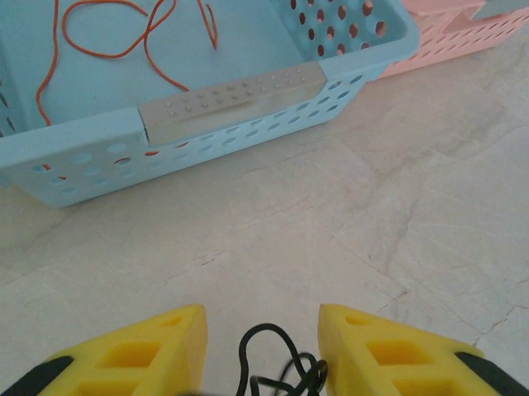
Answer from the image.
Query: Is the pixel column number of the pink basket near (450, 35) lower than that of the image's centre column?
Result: no
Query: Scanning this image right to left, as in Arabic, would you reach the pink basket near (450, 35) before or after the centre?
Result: before
